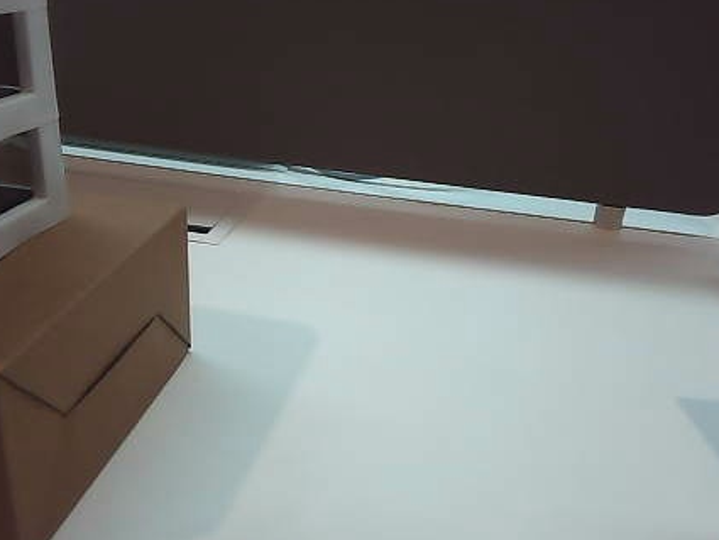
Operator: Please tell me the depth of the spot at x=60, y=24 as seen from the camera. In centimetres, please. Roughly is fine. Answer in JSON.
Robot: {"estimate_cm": 68}
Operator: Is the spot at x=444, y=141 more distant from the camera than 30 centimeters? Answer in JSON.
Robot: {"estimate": true}
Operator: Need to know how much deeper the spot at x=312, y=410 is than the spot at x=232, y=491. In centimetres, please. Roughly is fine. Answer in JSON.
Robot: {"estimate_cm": 6}
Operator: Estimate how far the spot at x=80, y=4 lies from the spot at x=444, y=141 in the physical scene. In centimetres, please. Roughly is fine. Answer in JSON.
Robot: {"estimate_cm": 34}
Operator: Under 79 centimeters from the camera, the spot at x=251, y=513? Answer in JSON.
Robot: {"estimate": true}
